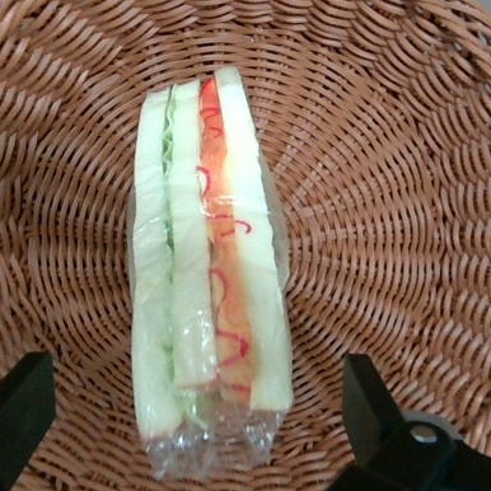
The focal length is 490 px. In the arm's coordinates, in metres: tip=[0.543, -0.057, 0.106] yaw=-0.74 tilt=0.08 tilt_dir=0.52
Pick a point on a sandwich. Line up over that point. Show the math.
Sandwich: pixel (204, 274)
Where the gripper would land: (202, 361)
Error right in the image ≈ 0.002 m
Error up in the image ≈ 0.030 m
Image right, in the arm's axes = (cos(yaw), sin(yaw)) = (cos(-0.74), sin(-0.74)) = (0.738, -0.674)
Image up, in the arm's axes = (-sin(yaw), cos(yaw)) = (0.674, 0.738)
Move = error right × image right + error up × image up = 0.002 × (0.738, -0.674) + 0.030 × (0.674, 0.738) = (0.022, 0.021) m
New position = tip + move = (0.543, -0.057) + (0.022, 0.021) = (0.565, -0.036) m
Length of the move = √(0.022² + 0.021²) = 0.030 m
Lined up already (within 0.02 m)? 0.030 ≥ 0.02, so no
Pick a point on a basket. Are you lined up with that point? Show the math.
Basket: pixel (426, 210)
Where the gripper would land: (202, 361)
Error right in the image ≈ 0.111 m
Error up in the image ≈ 0.039 m
Image right, in the arm's axes = (cos(yaw), sin(yaw)) = (cos(-0.74), sin(-0.74)) = (0.738, -0.674)
Image up, in the arm's axes = (-sin(yaw), cos(yaw)) = (0.674, 0.738)
Move = error right × image right + error up × image up = 0.111 × (0.738, -0.674) + 0.039 × (0.674, 0.738) = (0.108, -0.046) m
New position = tip + move = (0.543, -0.057) + (0.108, -0.046) = (0.651, -0.103) m
Length of the move = √(0.108² + (-0.046)²) = 0.117 m
Lined up (within 0.02 m)? 0.117 ≥ 0.02, so no
